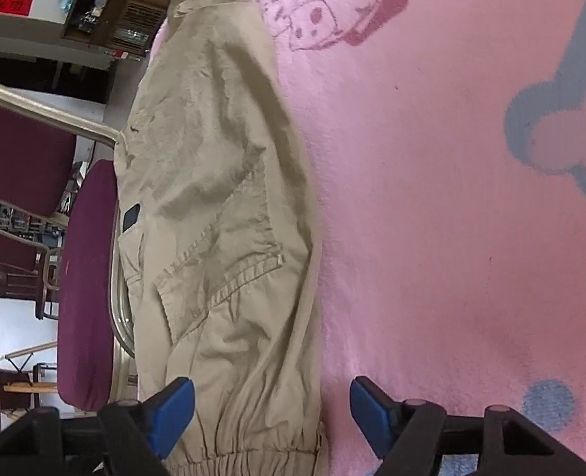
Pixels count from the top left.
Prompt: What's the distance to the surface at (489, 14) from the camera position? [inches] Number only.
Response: 5

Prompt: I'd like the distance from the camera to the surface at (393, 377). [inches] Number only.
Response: 6

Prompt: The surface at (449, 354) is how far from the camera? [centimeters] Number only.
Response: 13

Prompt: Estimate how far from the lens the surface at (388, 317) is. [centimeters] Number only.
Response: 15

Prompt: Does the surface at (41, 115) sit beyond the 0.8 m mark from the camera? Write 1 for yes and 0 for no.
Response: 0

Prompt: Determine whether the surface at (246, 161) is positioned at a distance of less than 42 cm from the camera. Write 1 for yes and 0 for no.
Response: 1

